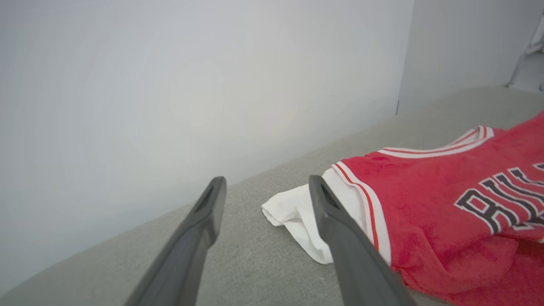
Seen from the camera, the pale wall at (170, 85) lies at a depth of 0.357 m.
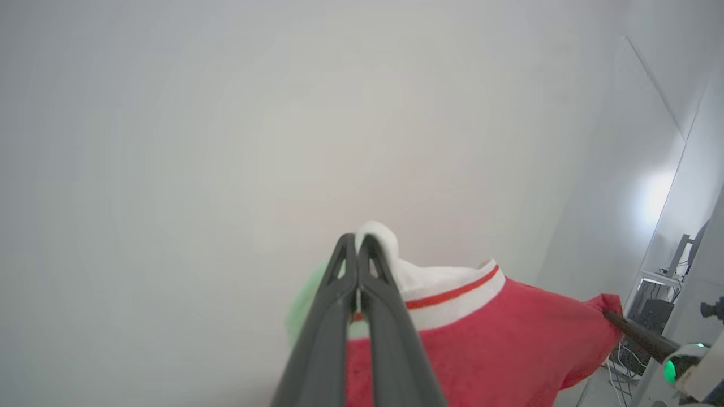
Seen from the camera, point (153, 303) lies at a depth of 0.258 m.
